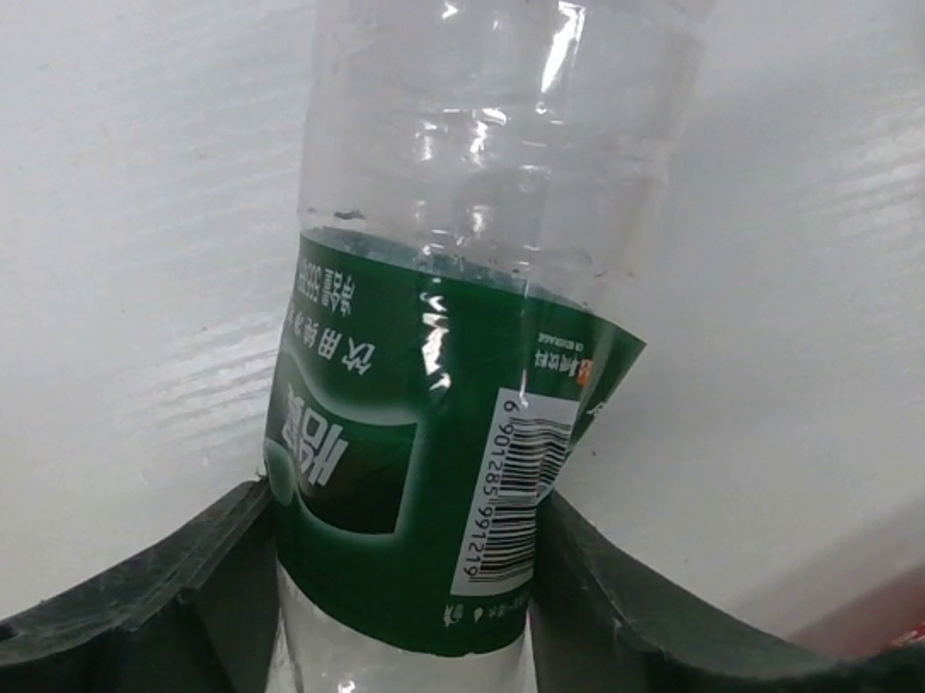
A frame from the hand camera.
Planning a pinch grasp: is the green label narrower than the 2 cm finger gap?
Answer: No
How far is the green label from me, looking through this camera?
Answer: 11 cm
